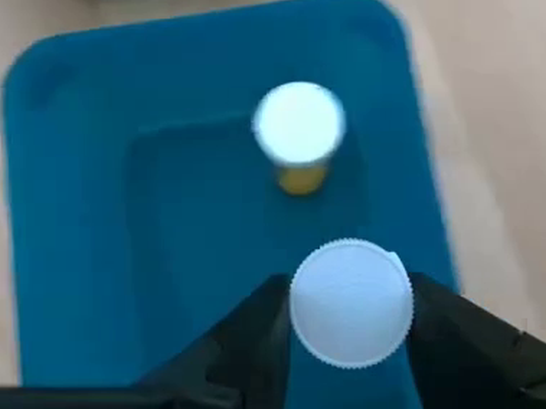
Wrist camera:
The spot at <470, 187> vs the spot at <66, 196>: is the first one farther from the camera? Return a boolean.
true
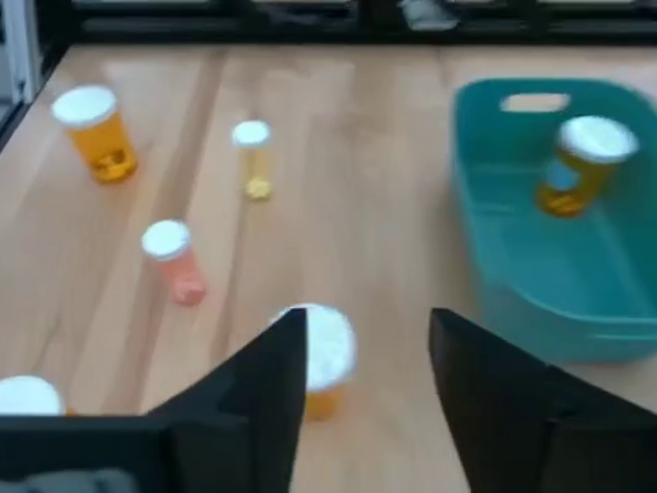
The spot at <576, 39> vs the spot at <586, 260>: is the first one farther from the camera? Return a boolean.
true
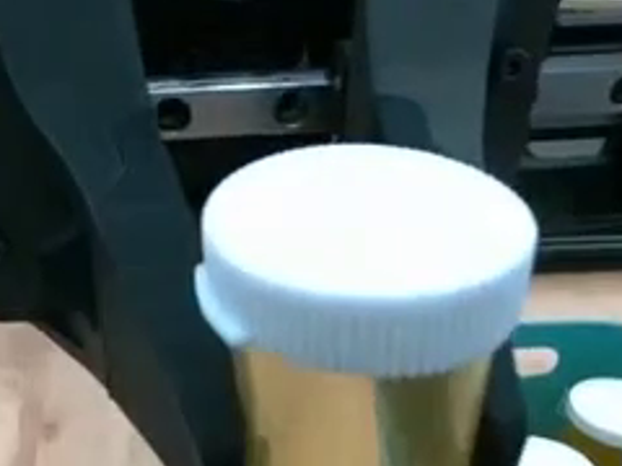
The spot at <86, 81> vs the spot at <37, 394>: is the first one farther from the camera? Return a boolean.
false
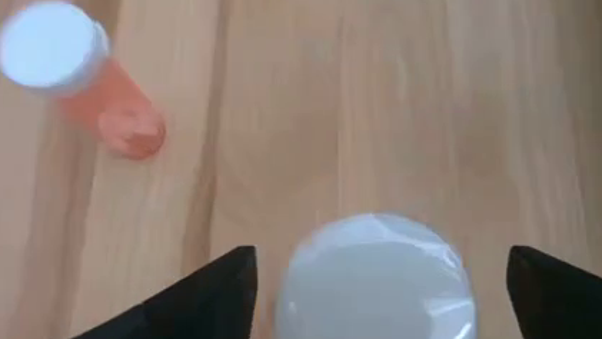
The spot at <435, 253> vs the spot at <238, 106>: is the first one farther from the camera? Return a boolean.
false
